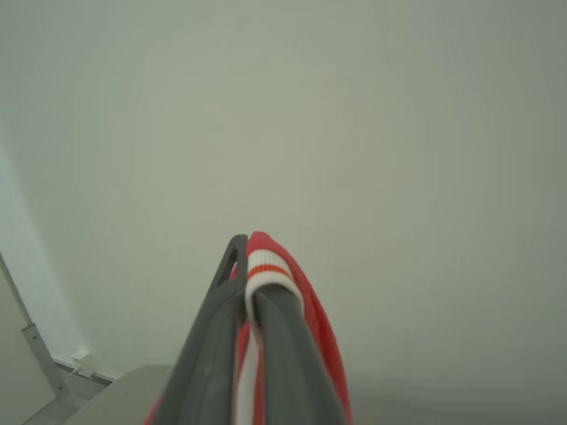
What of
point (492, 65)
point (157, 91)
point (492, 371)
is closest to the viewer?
point (492, 65)

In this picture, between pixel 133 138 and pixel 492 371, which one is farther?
pixel 133 138

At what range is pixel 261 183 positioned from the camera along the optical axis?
1.630ft

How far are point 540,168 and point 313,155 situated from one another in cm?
28.7

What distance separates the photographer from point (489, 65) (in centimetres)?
37.3

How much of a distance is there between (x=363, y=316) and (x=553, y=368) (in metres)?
0.268

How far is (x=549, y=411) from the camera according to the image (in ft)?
1.340

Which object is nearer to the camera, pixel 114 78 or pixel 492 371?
pixel 492 371

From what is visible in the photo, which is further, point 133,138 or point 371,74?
point 133,138

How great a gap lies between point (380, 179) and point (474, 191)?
0.122 metres

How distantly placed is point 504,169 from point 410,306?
237mm

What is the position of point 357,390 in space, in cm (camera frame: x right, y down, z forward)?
(14.4, 34.5, 53.6)

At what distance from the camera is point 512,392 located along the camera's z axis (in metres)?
0.426

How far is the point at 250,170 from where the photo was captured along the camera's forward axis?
497mm

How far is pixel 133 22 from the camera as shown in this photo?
19.27 inches

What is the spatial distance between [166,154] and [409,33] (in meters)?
0.430

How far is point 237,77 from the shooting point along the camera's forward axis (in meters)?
0.460

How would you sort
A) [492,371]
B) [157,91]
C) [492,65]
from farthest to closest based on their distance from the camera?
[157,91], [492,371], [492,65]

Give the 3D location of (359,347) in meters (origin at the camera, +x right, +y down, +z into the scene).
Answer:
(0.140, 0.248, 0.518)

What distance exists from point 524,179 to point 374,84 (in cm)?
22.7

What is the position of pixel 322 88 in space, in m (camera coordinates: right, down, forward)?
(0.055, -0.177, 0.427)

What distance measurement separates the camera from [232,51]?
451mm

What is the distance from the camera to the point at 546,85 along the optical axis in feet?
1.162
